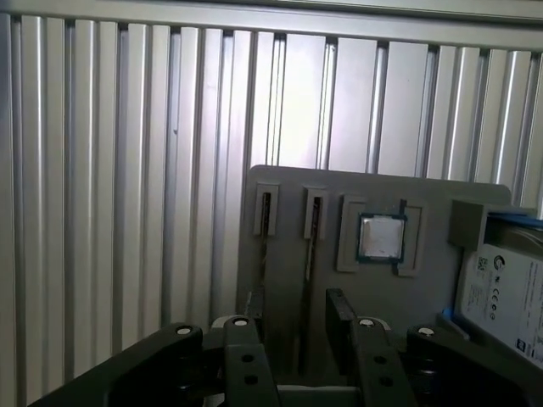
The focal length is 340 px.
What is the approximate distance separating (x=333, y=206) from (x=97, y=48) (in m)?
0.21

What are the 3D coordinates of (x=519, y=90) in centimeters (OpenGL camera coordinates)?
(19.2, 9.1, -25.7)

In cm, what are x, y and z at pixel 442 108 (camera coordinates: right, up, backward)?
(13.2, 7.7, -25.8)

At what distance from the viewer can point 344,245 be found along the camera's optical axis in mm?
251

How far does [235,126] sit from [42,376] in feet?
0.87

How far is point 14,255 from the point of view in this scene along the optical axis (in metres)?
0.27

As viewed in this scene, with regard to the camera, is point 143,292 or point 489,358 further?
point 143,292

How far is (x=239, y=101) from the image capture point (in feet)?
0.84

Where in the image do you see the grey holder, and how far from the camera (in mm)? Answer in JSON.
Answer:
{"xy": [280, 181], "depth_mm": 253}

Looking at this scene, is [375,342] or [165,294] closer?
[375,342]

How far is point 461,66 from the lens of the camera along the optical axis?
0.26m

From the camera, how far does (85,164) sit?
261mm

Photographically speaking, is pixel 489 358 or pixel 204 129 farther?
pixel 204 129

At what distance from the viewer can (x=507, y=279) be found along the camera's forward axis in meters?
0.21

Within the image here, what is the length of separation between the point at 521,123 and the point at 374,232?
0.15m

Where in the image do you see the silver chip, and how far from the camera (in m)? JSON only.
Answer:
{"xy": [381, 236], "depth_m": 0.248}

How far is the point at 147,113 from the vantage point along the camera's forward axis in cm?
25.7

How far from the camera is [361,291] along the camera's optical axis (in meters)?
0.26

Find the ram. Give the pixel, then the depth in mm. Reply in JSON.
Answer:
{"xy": [305, 281], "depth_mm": 261}

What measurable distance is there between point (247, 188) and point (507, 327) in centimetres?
19.5
